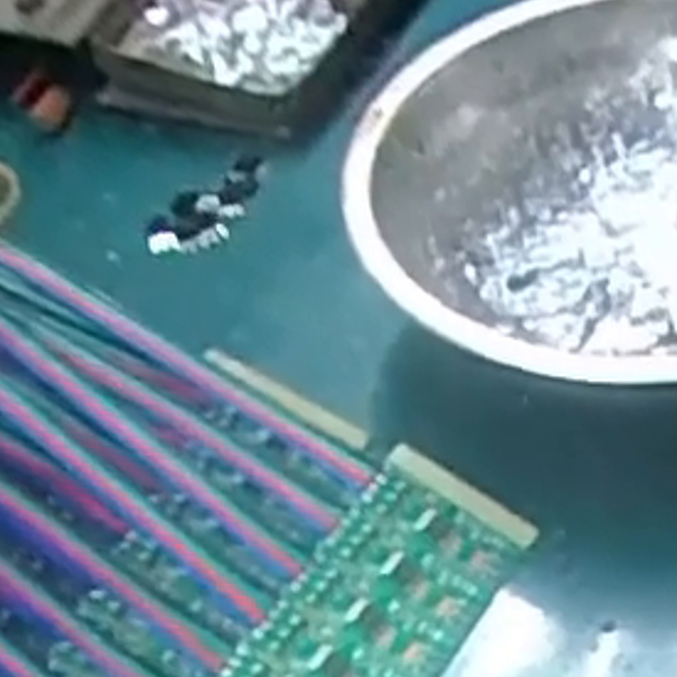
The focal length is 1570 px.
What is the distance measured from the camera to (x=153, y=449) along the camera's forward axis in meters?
0.302

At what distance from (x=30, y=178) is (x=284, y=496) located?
148 mm

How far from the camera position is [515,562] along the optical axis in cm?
29.5

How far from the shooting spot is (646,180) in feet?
1.164

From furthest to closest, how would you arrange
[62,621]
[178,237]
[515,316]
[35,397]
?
[178,237] > [515,316] > [35,397] > [62,621]

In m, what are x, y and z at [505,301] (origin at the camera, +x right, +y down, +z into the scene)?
(0.037, -0.008, 0.344)

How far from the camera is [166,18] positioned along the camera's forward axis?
1.443ft

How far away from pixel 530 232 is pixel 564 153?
0.024 metres

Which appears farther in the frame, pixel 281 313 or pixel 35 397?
pixel 281 313

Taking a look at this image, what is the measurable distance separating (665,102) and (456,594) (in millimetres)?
139

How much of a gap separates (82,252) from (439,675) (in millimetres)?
157

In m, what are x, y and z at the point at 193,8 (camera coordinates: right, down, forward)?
(-0.038, -0.087, 0.438)

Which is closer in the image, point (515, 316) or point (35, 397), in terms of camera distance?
point (35, 397)

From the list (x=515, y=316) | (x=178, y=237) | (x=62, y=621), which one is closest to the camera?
(x=62, y=621)

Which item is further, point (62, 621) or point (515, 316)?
point (515, 316)

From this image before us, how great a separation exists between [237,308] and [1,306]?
65 millimetres

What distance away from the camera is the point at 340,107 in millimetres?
405

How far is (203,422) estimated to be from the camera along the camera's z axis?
30.9 cm

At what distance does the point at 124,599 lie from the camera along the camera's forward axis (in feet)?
0.911

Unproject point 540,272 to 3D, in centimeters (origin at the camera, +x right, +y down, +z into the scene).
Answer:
(4.5, -1.5, 34.7)

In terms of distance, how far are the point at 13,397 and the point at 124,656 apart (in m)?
0.057

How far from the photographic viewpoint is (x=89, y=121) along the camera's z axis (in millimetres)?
432

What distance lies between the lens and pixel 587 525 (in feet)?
0.988
